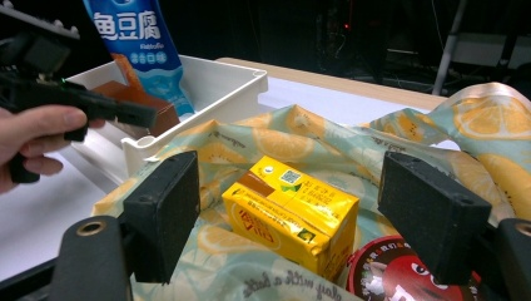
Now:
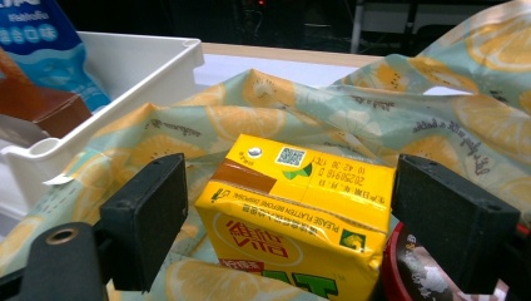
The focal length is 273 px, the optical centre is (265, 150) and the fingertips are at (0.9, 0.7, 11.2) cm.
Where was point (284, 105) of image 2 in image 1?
[318, 136]
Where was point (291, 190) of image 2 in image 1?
[281, 198]
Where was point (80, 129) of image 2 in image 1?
[169, 132]
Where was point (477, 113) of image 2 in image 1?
[465, 168]
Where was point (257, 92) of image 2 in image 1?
[296, 122]
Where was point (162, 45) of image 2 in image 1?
[238, 73]
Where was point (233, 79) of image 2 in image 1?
[280, 110]
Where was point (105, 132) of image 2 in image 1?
[183, 134]
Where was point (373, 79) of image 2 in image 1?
[397, 125]
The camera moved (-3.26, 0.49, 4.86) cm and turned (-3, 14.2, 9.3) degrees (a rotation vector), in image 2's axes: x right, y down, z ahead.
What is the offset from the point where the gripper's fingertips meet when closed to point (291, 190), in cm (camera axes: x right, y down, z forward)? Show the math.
In image 1: (281, 198)
Lens distortion: small
Without the rotation = (281, 198) rotated by (3, -14.2, -9.3) degrees = (220, 186)
Disparity in x = 220 - 291 = -71 px
Pixels from centre = 220 - 265 = -45 px
Depth = (focal length * move right - pixels from centre * move ahead) / disparity = (273 * (-3.26) - (-45) * 4.86) / (-71) = (-889.98 - (-218.7)) / (-71) = -671.28 / (-71) = 9.5 cm
Right of the camera = (x - centre x) * depth / focal length = (291 - 265) * 9.5 / 273 = 0.9 cm
Down from the camera = (y - centre y) * depth / focal length = (190 - 150) * 9.5 / 273 = 1.4 cm
From the fingertips = (right, down, depth) - fingertips = (0.9, 1.4, 9.5) - (0.9, 0.7, 11.2) = (0.0, 0.7, -1.7) cm
Between the fingers? yes
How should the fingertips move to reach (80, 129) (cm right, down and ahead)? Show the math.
In image 1: (169, 132)
Lens distortion: small
Without the rotation = (169, 132) rotated by (3, -14.2, -9.3) degrees = (80, 138)
Disparity in y = 138 - 129 = 9 px, too small to triangulate
Depth by eye: about 18.2 cm
Right of the camera = (x - centre x) * depth / focal length = (80 - 265) * 18.2 / 273 = -12.3 cm
Down from the camera = (y - centre y) * depth / focal length = (129 - 150) * 18.2 / 273 = -1.4 cm
From the fingertips = (right, down, depth) - fingertips = (-12.3, -1.4, 18.2) - (0.9, 0.7, 11.2) = (-13.2, -2.1, 7.0) cm
Between the fingers? no
